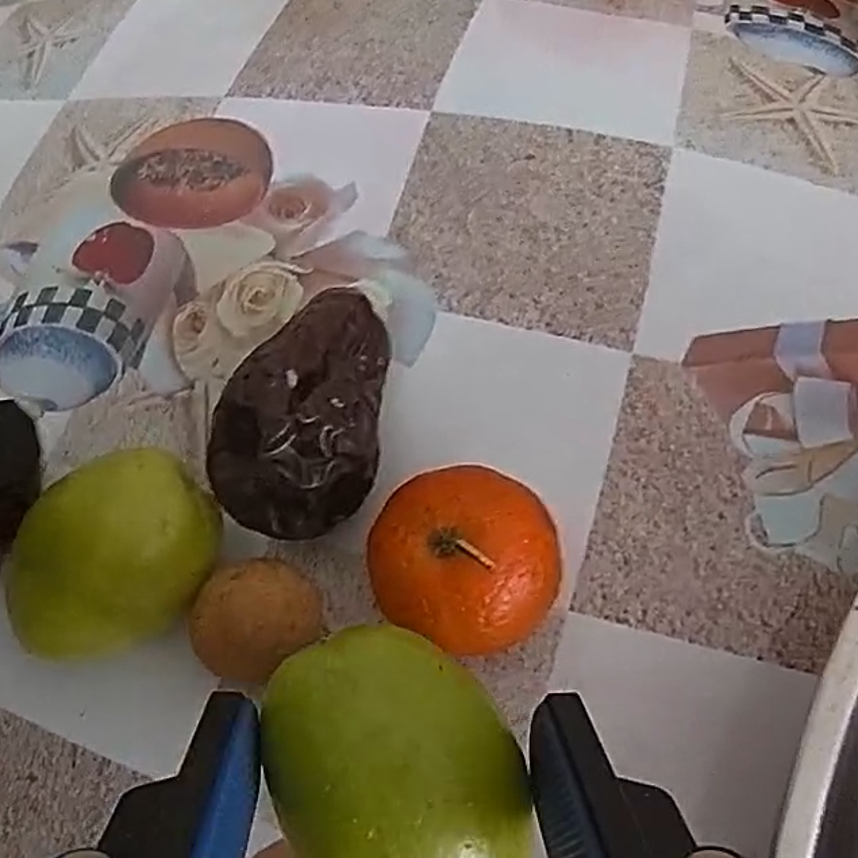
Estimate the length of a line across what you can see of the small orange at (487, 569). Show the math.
Real span ≈ 3.6 cm
Edge pixels: (381, 512), (551, 603)
Span in the image = √((551 − 381)² + (603 − 512)²) = 193 px
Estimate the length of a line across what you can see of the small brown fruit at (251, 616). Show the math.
Real span ≈ 2.8 cm
Edge pixels: (198, 659), (305, 574)
Span in the image = √((305 − 198)² + (659 − 574)²) = 137 px
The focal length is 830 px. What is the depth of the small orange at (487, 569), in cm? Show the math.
Depth = focal length × real span ÷ span in the image = 830 × 3.6 ÷ 193 = 15.5 cm
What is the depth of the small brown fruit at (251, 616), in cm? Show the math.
Depth = focal length × real span ÷ span in the image = 830 × 2.8 ÷ 137 = 17.0 cm
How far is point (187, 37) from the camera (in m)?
0.255
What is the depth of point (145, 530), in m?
0.158
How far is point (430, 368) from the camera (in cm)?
19.5
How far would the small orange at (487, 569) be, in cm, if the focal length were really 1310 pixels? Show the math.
Depth = focal length × real span ÷ span in the image = 1310 × 3.6 ÷ 193 = 24.4 cm
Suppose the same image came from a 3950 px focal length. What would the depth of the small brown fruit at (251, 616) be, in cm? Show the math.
Depth = focal length × real span ÷ span in the image = 3950 × 2.8 ÷ 137 = 80.7 cm
